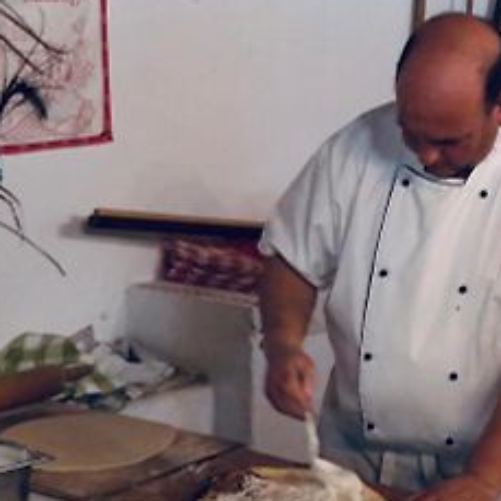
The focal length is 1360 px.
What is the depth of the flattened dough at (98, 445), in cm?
257.6
